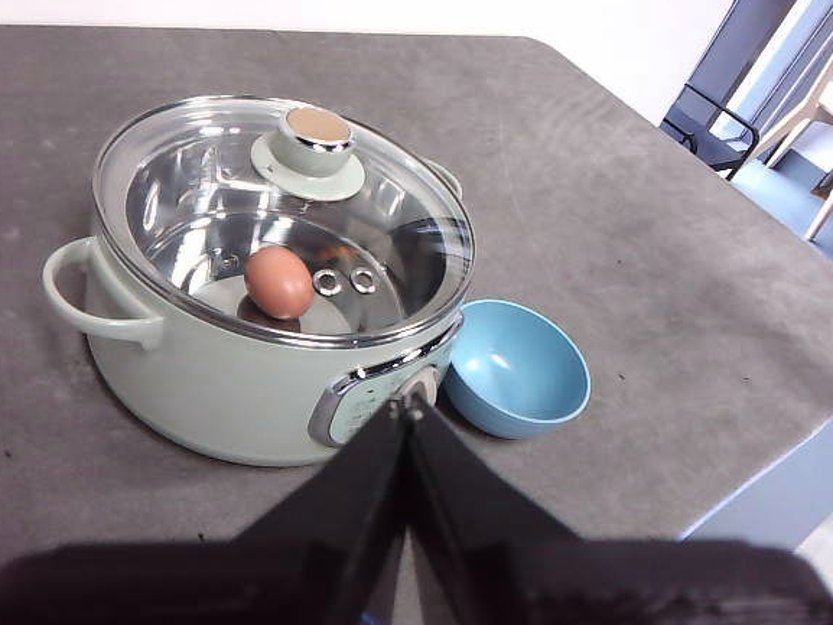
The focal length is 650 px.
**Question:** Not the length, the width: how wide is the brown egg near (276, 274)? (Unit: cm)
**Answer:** 5.2

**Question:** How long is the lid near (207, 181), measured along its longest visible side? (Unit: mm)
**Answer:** 231

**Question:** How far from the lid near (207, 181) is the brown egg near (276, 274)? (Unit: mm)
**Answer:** 92

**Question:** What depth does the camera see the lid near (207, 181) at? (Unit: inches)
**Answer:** 18.5

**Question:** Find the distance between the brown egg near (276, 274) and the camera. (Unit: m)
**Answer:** 0.439

